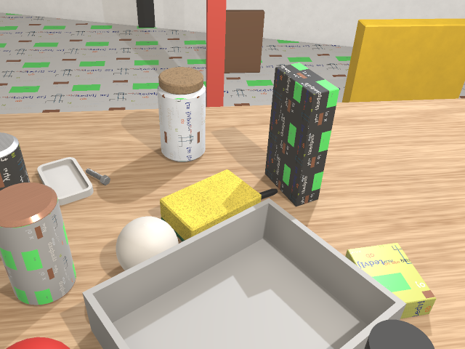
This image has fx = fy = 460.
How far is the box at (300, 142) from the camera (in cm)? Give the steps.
Physical span ~ 18.6 cm
Endpoints: (294, 205), (308, 68)
Span in pixels = sqrt((308 - 294)**2 + (205 - 68)**2) = 138 px
Depth = focal length * physical span / span in pixels = 460 * 18.6 / 138 = 62.0 cm
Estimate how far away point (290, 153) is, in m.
0.62
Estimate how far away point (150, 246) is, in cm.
49.1
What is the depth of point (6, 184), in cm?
51.1
